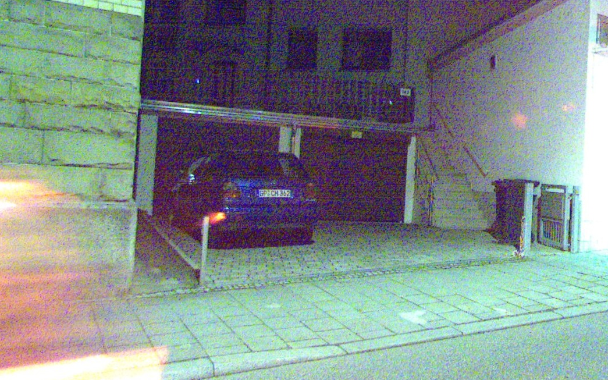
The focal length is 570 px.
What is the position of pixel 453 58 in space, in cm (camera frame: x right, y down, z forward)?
(385, -326, 1424)

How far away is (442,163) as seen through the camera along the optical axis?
1447 cm

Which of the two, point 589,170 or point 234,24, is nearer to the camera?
point 589,170

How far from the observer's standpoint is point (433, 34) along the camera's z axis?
16.8m

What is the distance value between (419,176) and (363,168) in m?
1.33

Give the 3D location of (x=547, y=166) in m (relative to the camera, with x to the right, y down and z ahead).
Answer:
(4.17, -0.38, 9.33)

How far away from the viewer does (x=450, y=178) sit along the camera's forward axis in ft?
43.7

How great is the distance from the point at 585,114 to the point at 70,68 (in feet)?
23.0

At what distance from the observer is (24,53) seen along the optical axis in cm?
560

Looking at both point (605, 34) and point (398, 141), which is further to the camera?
point (398, 141)

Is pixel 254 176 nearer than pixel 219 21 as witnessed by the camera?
Yes

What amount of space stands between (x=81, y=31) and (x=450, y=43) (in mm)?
10181

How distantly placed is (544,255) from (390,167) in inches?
239

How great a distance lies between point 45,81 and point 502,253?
229 inches

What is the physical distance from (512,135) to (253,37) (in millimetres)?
10962

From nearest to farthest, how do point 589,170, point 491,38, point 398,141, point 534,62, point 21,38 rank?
point 21,38 < point 589,170 < point 534,62 < point 491,38 < point 398,141

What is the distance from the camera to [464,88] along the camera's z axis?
13.4m

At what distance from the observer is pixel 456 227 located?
10893mm

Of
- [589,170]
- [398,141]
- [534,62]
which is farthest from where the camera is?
[398,141]

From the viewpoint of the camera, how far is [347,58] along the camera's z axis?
1960 centimetres

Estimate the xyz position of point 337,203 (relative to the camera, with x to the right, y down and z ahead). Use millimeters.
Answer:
(806, 312, 13319)

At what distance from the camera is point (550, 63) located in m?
9.24

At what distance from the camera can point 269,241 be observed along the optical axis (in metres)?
8.76
